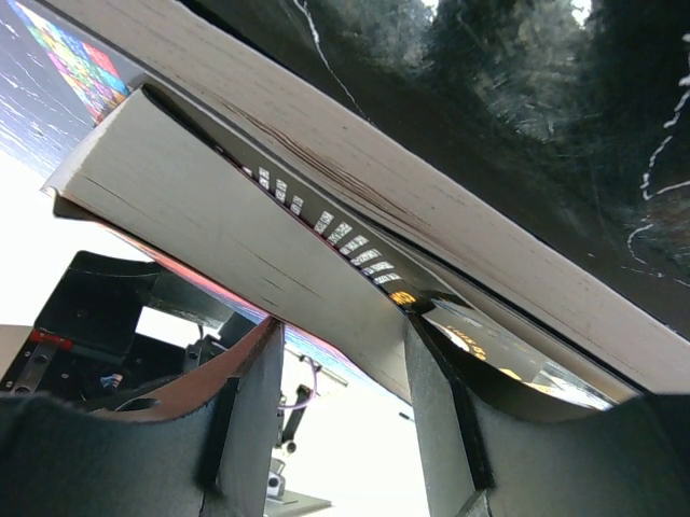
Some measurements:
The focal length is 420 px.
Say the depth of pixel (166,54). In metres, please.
0.085 metres
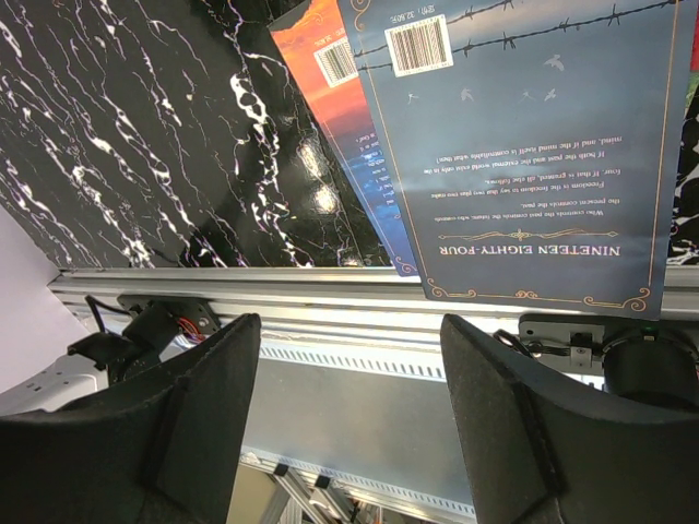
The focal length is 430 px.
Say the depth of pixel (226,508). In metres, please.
0.112 metres
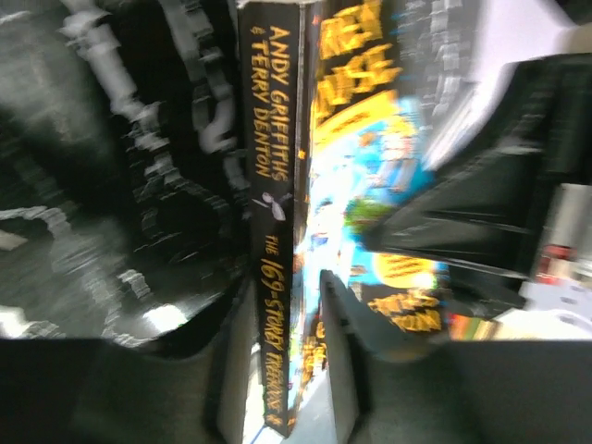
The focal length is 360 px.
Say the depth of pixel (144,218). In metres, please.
0.169 metres
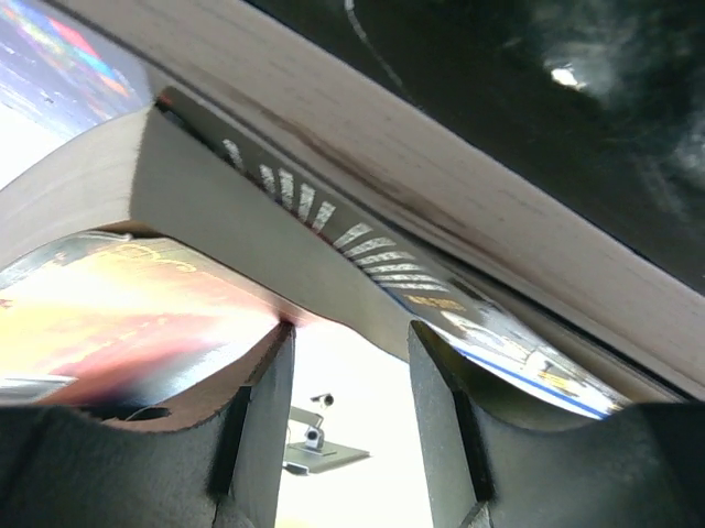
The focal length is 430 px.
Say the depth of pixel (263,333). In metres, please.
0.146 metres
